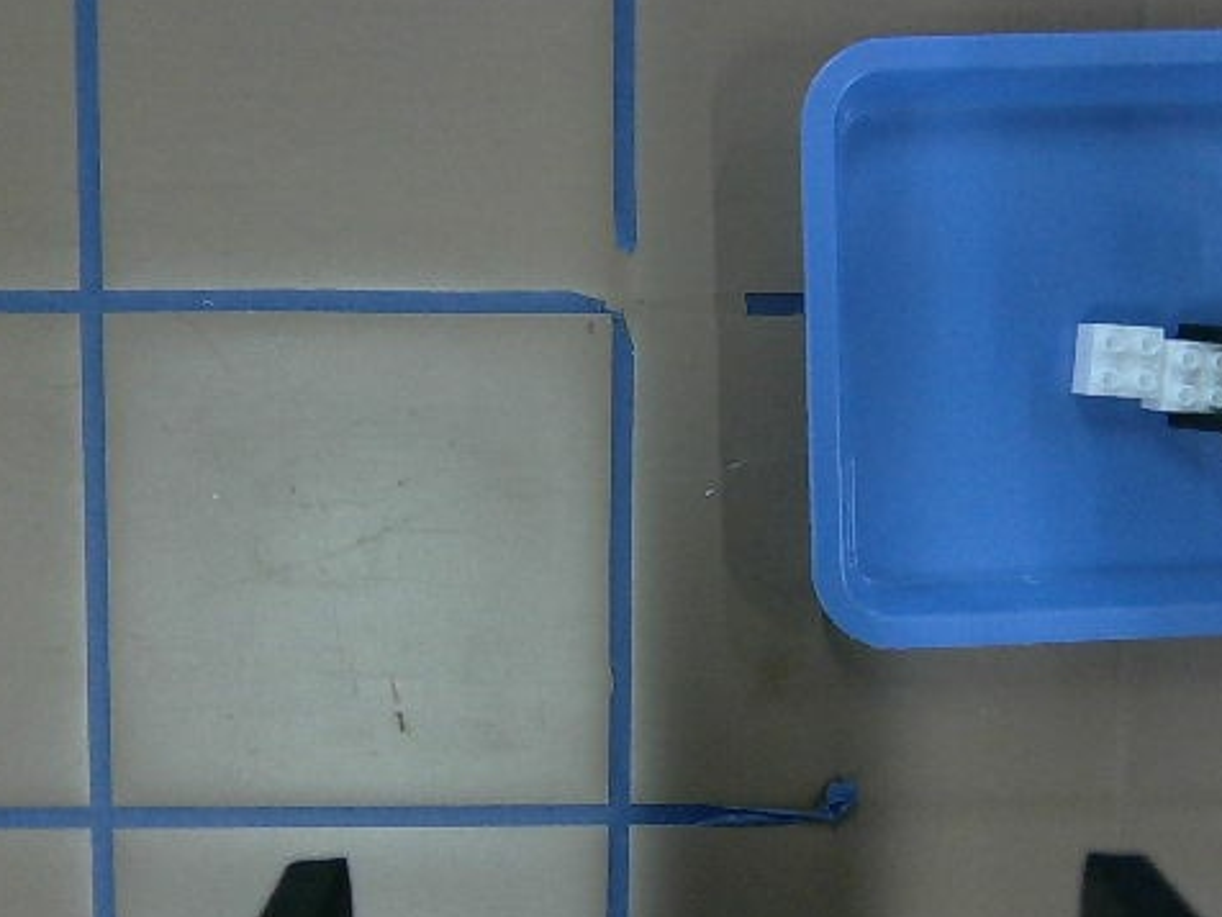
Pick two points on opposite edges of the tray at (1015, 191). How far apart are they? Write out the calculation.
True size ≈ 26.3 cm
Edge pixels: (1122, 33), (1136, 636)
Apparent size = √((1136 - 1122)² + (636 - 33)²) = 603 px
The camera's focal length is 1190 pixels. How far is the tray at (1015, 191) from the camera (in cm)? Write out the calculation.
Distance = focal length · true size / apparent size = 1190 · 26.3 / 603 = 51.9 cm
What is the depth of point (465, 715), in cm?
55.4
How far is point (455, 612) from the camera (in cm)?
55.1
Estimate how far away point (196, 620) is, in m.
0.548
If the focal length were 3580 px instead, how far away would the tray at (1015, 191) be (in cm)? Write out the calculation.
Distance = focal length · true size / apparent size = 3580 · 26.3 / 603 = 156.1 cm
